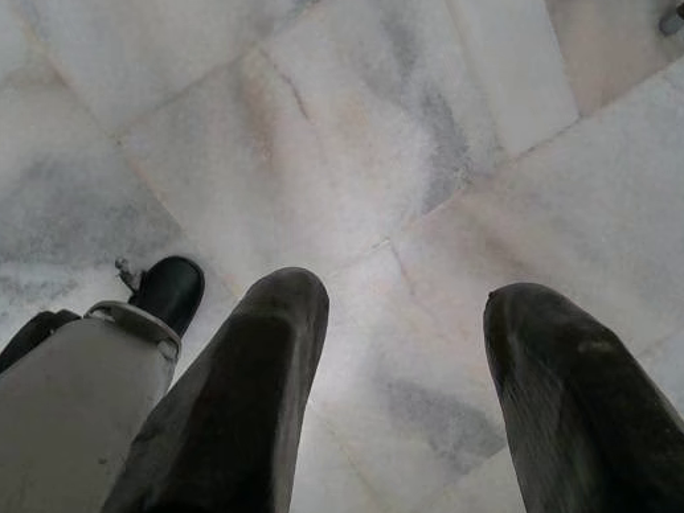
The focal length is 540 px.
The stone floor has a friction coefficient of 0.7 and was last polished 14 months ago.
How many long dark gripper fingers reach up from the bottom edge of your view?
There are two long dark gripper fingers.
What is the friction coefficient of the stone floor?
It is 0.7.
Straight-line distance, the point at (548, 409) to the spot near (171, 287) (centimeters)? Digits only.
60.7
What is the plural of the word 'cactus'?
The plural of 'cactus' is 'cacti' or 'cactuses'.
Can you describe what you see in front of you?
You are looking down at a pale stone floor with grey and pinkish patches, laid in slabs with visible joints. Two dark, tapered gripper fingers reach in from the bottom, spread apart with nothing held between them. At the left is a pale grey part next to a rounded black one, and a small dark object shows at the top right corner.
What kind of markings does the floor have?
The floor has cloudy, marble-like streaks and patches.
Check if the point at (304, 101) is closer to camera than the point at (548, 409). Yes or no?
No.
